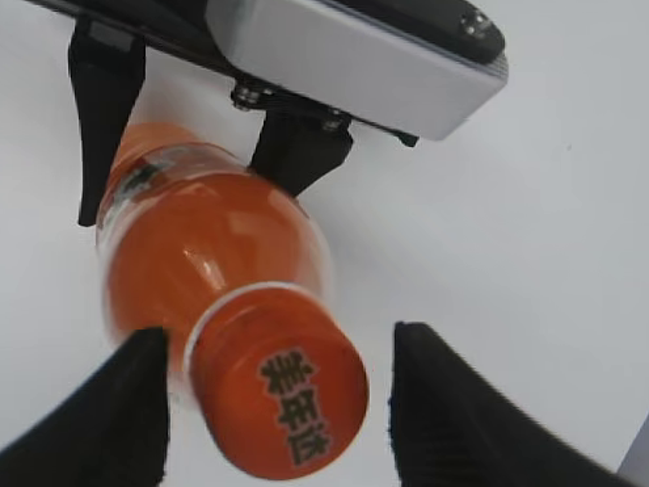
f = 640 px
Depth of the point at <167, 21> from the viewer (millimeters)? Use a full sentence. In camera coordinates, the point at <167, 21> has a depth of 206 mm.
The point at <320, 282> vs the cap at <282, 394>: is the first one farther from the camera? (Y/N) Y.
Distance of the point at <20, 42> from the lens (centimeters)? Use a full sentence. The range from the camera to the point at <20, 42> is 29.3 cm.
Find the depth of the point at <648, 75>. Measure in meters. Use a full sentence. From the viewpoint of this photo, the point at <648, 75> is 0.410 m away.
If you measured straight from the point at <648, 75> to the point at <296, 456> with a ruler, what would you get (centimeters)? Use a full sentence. The distance of the point at <648, 75> from the point at <296, 456> is about 38.6 cm.
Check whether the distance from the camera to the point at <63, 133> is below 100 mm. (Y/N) N.
